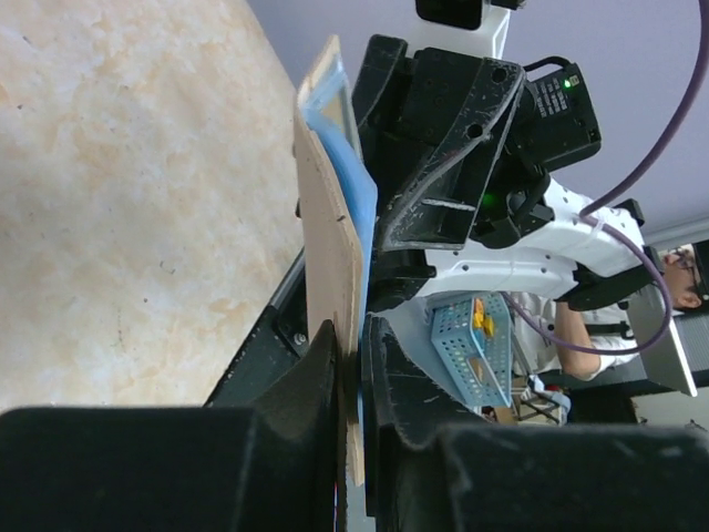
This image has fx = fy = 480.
Q: depth of the point at (236, 257)
Answer in centimetres.
A: 49.7
Q: Could you estimate how far the point at (357, 24) is from the camera, in centimetres?
A: 69.6
Q: How much deeper does the point at (343, 44) sit in the image than the point at (510, 228), in centimetres?
A: 33.2
Q: I need to know: is the point at (537, 112) nearer the camera than the point at (115, 184) is? Return a boolean.
A: true
Q: Quick one: depth of the point at (556, 155), in centimetres?
A: 32.8
